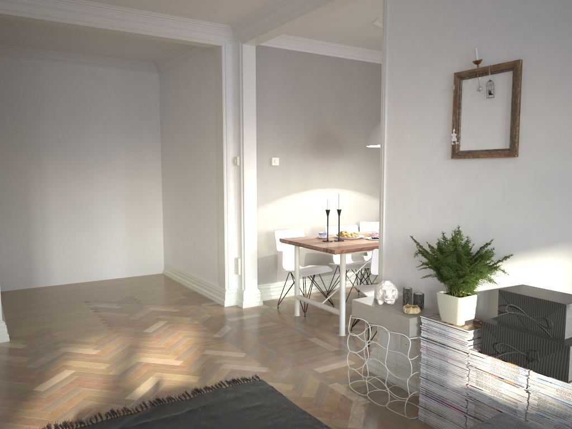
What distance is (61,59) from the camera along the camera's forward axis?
5.87 meters

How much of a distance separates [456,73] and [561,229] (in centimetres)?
100

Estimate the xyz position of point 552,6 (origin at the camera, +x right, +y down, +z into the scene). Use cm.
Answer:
(122, -99, 227)

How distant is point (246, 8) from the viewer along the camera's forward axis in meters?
4.30

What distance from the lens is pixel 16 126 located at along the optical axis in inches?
225

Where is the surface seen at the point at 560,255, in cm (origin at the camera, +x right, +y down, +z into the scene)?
(127, 15, 230)

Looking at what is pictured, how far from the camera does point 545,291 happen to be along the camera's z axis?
7.55 feet

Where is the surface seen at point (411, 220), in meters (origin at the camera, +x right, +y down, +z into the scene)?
(0.78, -0.01, 3.06)

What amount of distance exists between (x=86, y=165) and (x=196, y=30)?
2.46 m

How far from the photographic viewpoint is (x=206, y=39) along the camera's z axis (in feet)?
15.6

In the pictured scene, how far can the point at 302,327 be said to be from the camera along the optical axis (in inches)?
174

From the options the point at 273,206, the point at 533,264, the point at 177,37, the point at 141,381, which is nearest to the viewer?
the point at 533,264

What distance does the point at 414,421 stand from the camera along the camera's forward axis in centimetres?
274

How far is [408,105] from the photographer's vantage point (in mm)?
3041

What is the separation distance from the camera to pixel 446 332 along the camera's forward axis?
8.37ft

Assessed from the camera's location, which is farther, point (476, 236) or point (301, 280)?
point (301, 280)

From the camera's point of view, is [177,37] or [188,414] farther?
[177,37]

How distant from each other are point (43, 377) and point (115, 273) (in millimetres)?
3189

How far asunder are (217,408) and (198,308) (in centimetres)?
220

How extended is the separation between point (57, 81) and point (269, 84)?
2654 mm

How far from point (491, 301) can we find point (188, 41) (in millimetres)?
3589

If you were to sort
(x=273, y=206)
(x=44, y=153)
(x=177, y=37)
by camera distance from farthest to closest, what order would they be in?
(x=44, y=153), (x=273, y=206), (x=177, y=37)

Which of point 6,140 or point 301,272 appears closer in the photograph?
point 301,272
